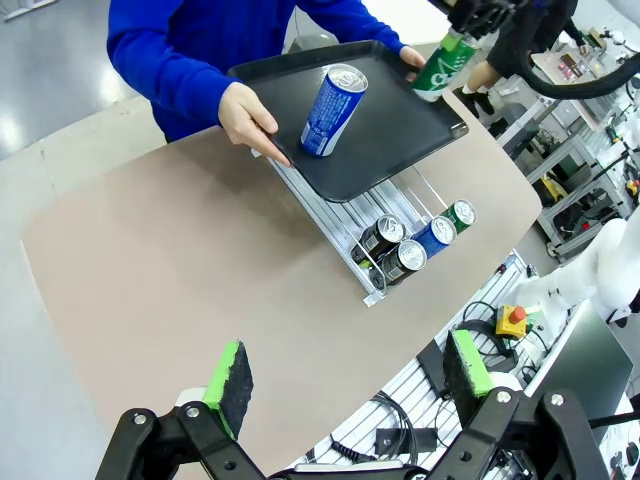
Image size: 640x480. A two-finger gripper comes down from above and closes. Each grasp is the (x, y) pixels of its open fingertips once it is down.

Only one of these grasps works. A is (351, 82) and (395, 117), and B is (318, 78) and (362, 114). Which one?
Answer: B

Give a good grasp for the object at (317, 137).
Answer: [[313, 84], [366, 105]]

